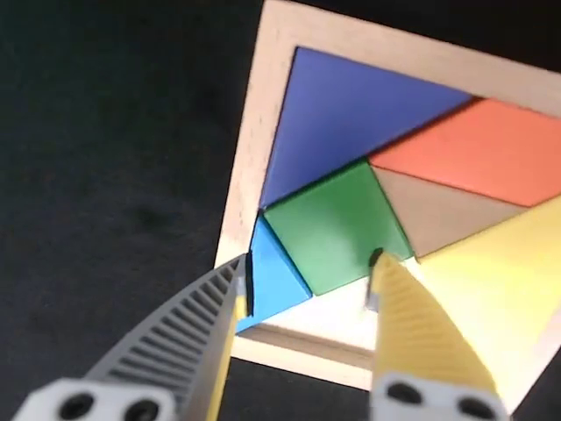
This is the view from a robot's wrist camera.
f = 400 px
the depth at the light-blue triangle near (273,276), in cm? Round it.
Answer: Around 14 centimetres.
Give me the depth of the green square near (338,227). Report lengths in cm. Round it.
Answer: Around 13 centimetres.
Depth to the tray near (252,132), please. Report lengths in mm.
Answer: Around 116 millimetres.
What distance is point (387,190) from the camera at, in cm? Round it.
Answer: Around 12 centimetres.
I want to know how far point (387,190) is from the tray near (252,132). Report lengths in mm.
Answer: Around 44 millimetres.
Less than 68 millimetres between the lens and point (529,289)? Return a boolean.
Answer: False
